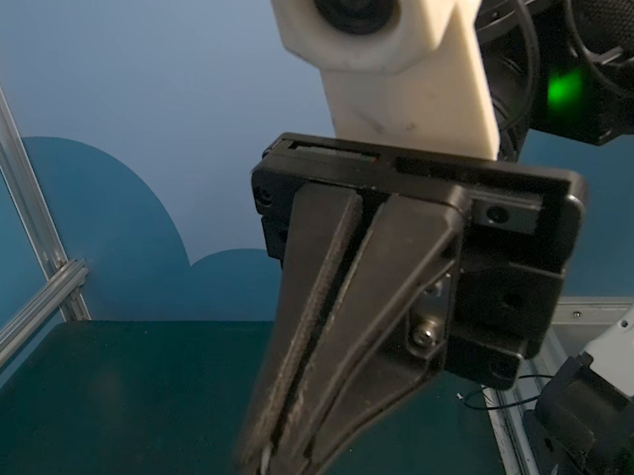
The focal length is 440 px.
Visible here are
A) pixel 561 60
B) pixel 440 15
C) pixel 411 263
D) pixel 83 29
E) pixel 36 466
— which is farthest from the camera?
pixel 83 29

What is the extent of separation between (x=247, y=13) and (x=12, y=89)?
0.370 metres

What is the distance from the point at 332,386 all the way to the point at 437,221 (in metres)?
0.049

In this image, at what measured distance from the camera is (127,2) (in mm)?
545

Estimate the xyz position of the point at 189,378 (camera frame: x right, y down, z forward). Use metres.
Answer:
(-0.187, 0.190, 0.612)

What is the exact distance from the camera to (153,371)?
62.7 centimetres

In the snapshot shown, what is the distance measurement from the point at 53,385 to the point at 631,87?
0.717 meters

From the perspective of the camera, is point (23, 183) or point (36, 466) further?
point (23, 183)

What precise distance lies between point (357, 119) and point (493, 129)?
0.134ft

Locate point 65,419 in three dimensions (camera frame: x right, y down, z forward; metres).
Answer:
(-0.346, 0.233, 0.561)

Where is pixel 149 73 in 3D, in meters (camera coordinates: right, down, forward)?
(-0.237, -0.211, 0.580)

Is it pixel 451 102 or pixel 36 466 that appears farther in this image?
pixel 36 466

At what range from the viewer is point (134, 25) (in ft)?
1.824

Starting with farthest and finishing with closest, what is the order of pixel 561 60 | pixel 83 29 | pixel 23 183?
pixel 23 183
pixel 83 29
pixel 561 60

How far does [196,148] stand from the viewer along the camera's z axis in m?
0.623

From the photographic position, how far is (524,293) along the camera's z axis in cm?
13.8

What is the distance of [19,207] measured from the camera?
65.2cm

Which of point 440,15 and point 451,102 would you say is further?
point 451,102

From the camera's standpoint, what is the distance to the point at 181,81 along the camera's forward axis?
584 millimetres

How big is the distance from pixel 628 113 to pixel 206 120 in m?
0.498

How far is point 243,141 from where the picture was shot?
616 millimetres

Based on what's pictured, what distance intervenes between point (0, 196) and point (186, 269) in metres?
0.306

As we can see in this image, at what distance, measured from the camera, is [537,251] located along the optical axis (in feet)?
0.443
